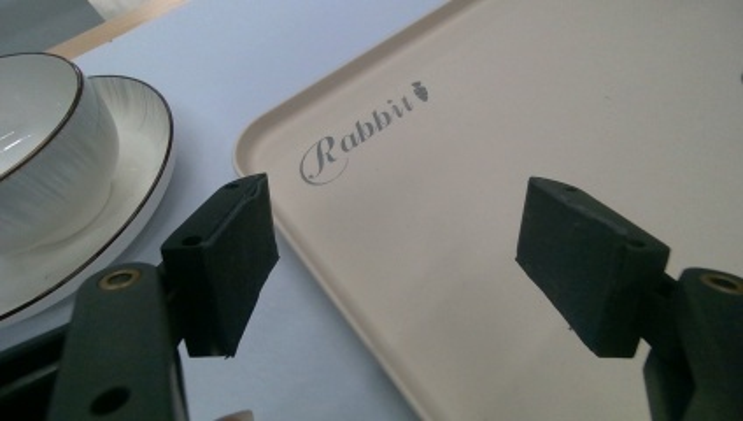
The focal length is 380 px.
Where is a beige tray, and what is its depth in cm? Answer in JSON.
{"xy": [584, 90], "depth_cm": 22.3}
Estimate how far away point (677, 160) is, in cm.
18.9
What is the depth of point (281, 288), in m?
0.186
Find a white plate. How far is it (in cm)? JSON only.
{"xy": [42, 274], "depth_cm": 20.2}
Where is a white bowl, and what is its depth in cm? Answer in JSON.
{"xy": [58, 128], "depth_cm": 16.4}
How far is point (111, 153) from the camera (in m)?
0.198
